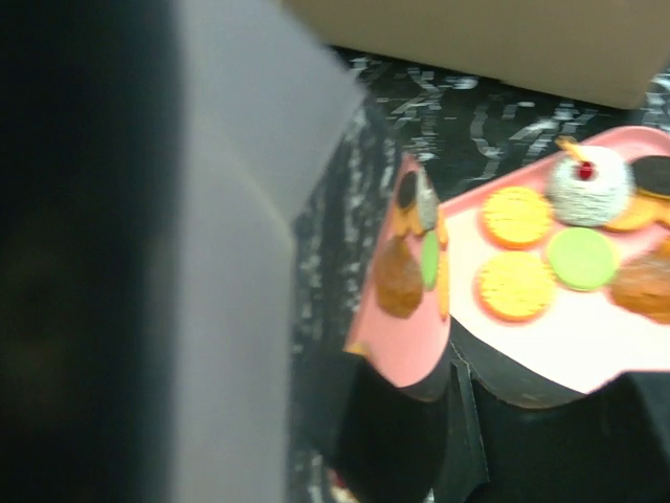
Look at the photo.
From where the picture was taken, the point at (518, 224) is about 304 millimetres away.
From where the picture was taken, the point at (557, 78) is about 337 millimetres away.
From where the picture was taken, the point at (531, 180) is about 324 millimetres away.
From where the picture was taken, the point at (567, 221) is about 300 millimetres away.
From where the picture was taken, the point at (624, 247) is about 289 millimetres away.
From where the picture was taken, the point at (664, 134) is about 314 millimetres away.
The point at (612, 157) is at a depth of 286 millimetres.
